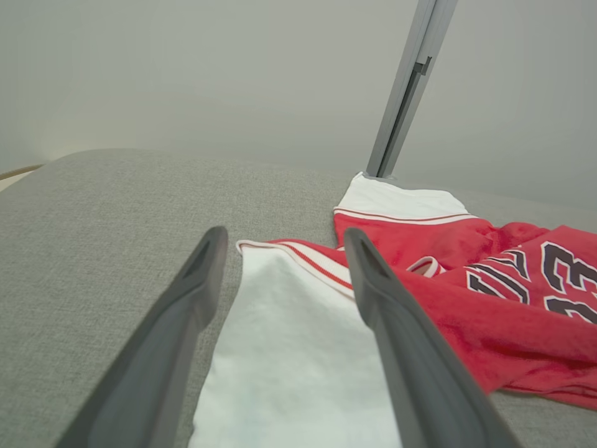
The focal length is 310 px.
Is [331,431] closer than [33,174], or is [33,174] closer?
[331,431]

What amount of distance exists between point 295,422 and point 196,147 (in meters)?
0.657

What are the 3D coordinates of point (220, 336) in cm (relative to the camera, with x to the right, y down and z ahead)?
(-4.5, 6.4, 17.4)

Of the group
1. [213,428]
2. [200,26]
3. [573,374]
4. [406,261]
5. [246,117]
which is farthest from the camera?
[246,117]

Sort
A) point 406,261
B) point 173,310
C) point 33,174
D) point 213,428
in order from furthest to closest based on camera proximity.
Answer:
point 33,174, point 406,261, point 213,428, point 173,310

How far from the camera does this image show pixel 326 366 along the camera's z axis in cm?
16.8

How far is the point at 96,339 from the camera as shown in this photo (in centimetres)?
17.7

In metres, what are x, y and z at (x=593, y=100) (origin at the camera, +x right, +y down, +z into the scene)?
(0.620, -0.259, 0.606)

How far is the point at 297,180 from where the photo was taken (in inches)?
14.81

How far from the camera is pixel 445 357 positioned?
6.2 centimetres

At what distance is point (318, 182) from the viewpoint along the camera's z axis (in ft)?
1.232

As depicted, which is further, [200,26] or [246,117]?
[246,117]

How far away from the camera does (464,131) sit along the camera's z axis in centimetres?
66.4

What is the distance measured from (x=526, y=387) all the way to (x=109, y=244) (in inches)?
11.87

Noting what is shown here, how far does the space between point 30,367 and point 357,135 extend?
64.8 centimetres

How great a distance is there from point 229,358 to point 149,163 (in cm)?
29.2

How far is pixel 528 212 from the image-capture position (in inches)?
15.63

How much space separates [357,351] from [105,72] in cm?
73.5

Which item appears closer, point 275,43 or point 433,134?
point 275,43

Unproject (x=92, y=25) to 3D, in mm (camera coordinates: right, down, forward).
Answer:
(-403, -390, 560)

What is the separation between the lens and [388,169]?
2.393ft

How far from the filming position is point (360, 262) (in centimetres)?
8.7

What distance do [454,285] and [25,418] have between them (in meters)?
0.246
